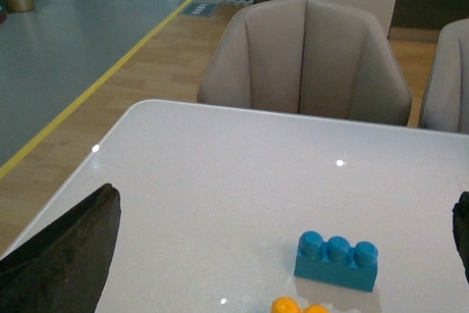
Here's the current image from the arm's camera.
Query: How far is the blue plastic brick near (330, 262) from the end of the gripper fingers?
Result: 40 cm.
